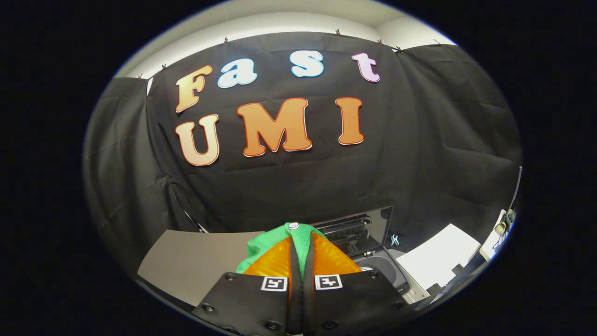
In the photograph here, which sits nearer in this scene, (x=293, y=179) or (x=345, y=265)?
(x=345, y=265)

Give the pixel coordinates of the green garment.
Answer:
[271,240]

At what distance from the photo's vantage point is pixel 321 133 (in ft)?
2.66

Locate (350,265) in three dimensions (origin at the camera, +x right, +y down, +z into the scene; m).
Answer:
(0.032, 0.069, 0.080)

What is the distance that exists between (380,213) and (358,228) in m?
0.09

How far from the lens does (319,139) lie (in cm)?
82.2

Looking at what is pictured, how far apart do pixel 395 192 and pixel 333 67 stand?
3.500 ft

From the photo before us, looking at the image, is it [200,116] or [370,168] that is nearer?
[200,116]

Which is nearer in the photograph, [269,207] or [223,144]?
[223,144]

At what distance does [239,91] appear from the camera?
67.5 centimetres

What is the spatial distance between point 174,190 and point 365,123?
136.1 cm

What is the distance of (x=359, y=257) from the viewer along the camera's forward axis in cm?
46.3

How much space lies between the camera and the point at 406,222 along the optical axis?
105.9 cm

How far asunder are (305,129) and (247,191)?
53.6 centimetres

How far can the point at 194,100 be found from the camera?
0.63m

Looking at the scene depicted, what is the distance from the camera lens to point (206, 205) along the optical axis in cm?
94.8

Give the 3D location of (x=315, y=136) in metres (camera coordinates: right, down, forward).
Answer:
(0.073, -0.236, 0.815)

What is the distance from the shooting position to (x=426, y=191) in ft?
2.86
